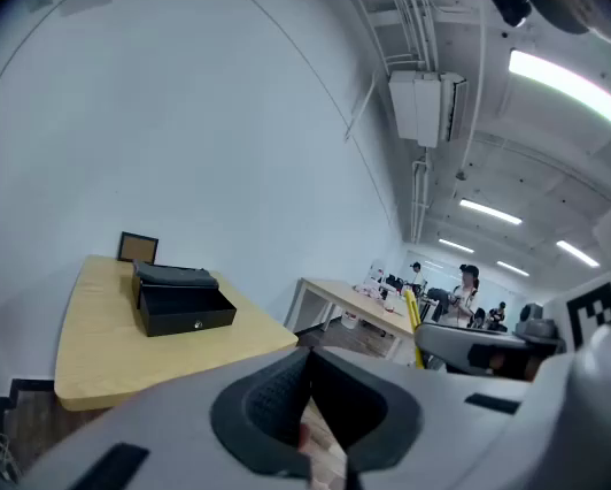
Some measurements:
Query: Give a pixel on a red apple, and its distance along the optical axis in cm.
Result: Not in frame
Query: box visible? Yes or no?
Result: Yes
Query: So how far away from us is point (392,200) in this picture? No need to be exact.
Result: 316cm
